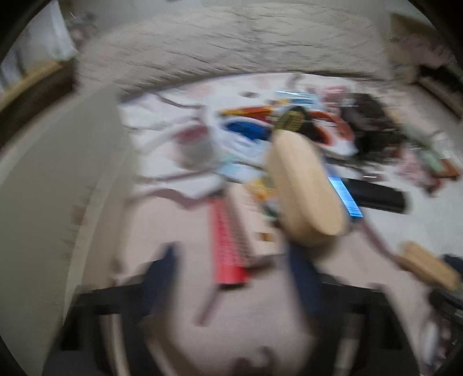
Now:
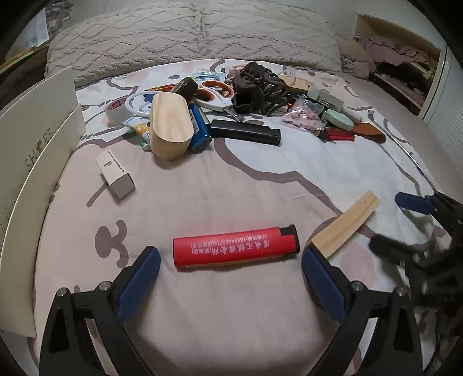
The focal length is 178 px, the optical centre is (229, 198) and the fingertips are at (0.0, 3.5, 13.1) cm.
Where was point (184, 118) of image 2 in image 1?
[328, 187]
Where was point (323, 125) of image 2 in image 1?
[432, 178]
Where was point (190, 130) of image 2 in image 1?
[342, 209]
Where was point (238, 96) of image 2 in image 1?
[362, 141]
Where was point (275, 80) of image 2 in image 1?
[391, 121]
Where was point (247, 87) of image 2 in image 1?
[371, 130]
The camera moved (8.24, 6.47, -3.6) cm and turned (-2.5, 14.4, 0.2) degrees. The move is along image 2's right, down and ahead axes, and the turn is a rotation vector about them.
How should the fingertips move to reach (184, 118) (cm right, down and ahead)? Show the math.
Same point in image 1: (328, 187)
Lens distortion: too large to triangulate
Estimated depth ≈ 15.6 cm
Right of the camera ≈ -4.4 cm
Down from the camera ≈ -7.8 cm
From the fingertips = (right, down, depth) - fingertips = (-4.4, -7.8, 15.6) - (0.0, 3.5, 13.1) = (-4.4, -11.3, 2.5) cm
Between the fingers? no
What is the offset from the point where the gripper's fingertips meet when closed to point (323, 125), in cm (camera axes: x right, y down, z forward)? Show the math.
Same point in image 1: (432, 178)
Lens distortion: too large to triangulate
Estimated depth ≈ 20.8 cm
Right of the camera ≈ 13.0 cm
Down from the camera ≈ -10.1 cm
From the fingertips = (right, down, depth) - fingertips = (13.0, -10.1, 20.8) - (0.0, 3.5, 13.1) = (13.0, -13.6, 7.7) cm
Between the fingers? no
